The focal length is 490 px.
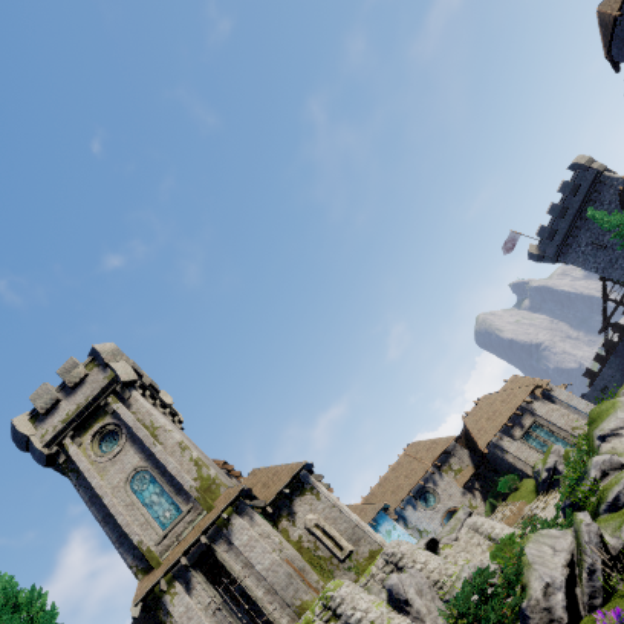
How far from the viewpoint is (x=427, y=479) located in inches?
1592

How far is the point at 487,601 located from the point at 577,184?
58.3m

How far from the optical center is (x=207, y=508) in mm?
21549

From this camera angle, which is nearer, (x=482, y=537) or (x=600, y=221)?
(x=482, y=537)

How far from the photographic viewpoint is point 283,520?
76.8 feet

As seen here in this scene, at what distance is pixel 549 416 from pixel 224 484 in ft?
89.7

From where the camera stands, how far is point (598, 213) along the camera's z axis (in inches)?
1588

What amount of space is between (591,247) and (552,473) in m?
36.1

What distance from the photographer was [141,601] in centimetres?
1946

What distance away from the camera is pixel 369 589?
61.8 ft

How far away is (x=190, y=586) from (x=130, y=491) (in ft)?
19.9

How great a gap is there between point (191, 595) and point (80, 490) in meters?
9.18

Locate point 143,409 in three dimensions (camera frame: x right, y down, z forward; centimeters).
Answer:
(-965, 559, 2658)

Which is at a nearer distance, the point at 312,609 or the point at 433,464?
the point at 312,609

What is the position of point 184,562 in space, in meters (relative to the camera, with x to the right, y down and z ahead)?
(-5.61, 10.93, 19.72)

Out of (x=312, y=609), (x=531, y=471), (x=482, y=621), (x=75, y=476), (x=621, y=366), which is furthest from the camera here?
(x=621, y=366)

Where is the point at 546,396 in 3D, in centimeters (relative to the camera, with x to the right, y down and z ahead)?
(1975, 753, 4255)

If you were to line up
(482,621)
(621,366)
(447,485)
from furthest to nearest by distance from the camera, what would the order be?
(621,366)
(447,485)
(482,621)

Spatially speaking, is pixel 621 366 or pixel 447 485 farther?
pixel 621 366

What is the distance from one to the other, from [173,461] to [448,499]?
2496 cm

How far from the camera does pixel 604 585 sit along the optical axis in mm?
9949

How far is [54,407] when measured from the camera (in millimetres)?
27455

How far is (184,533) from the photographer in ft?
69.3
